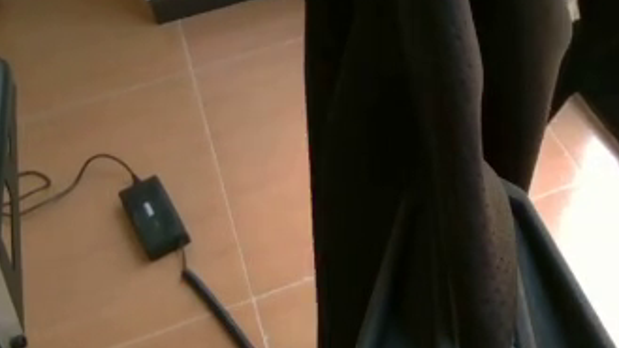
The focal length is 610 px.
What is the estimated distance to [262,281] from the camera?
135.6 centimetres

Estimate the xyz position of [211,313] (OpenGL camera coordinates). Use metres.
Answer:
(-0.204, -0.300, -1.332)

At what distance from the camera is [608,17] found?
499 mm

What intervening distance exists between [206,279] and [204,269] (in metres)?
0.03

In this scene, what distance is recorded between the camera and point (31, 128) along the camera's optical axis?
5.974 feet

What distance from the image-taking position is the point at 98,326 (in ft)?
4.48

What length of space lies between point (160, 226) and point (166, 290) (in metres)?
0.15

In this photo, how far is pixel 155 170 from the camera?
5.388ft

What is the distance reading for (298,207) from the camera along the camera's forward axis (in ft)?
4.81

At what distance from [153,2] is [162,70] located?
27.2 cm

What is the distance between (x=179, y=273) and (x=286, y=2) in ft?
3.34

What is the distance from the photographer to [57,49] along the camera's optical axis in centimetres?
205.3

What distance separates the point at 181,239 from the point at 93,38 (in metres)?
0.92

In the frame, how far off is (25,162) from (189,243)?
0.57 m

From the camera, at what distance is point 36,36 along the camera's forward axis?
6.943ft

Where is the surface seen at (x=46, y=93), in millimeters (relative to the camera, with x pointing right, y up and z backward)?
(-745, 228, -1923)

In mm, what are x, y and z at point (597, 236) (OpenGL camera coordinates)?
(630, -134, -1235)

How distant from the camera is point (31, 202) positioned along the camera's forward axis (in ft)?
5.38
